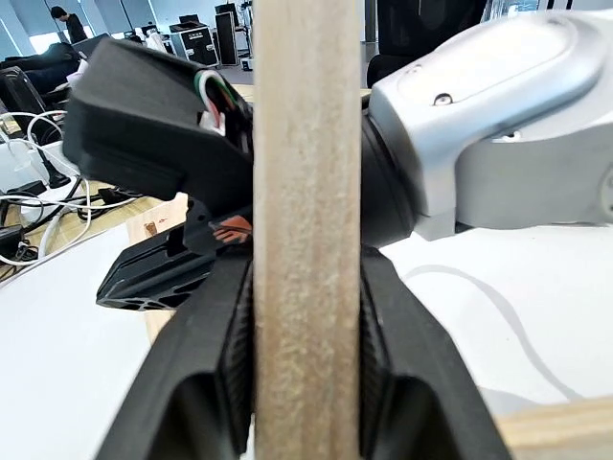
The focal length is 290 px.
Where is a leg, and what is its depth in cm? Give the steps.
Position in the image: (306, 145)
Endpoints: (254, 230), (359, 230)
Apparent size = 359 - 254 = 105 px
Real size ≈ 2.4 cm
Depth = focal length · real size / apparent size = 290 · 2.4 / 105 = 6.6 cm
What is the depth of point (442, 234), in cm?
9.9
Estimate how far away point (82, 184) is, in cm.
55.0
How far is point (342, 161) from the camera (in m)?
0.065
